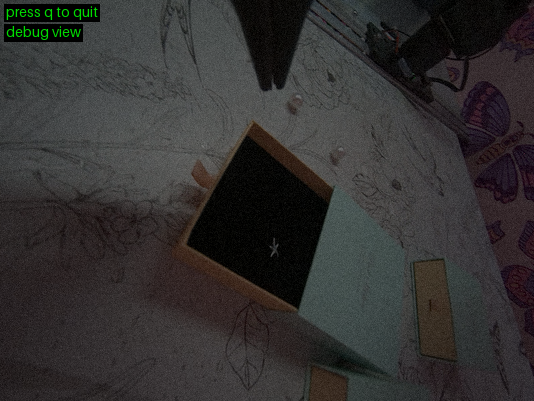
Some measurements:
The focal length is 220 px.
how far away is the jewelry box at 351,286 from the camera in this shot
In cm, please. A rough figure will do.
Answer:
15 centimeters
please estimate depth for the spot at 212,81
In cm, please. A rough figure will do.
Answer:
18 centimeters
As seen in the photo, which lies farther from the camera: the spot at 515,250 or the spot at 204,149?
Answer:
the spot at 515,250
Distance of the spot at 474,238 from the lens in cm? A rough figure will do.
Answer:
40 centimeters
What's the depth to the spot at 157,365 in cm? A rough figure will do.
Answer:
11 centimeters
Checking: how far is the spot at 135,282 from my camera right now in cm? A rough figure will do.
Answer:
12 centimeters
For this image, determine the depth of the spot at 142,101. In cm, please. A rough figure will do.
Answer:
15 centimeters
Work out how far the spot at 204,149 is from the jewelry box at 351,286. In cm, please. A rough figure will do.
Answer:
13 centimeters
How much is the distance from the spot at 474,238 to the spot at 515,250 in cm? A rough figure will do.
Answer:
19 centimeters
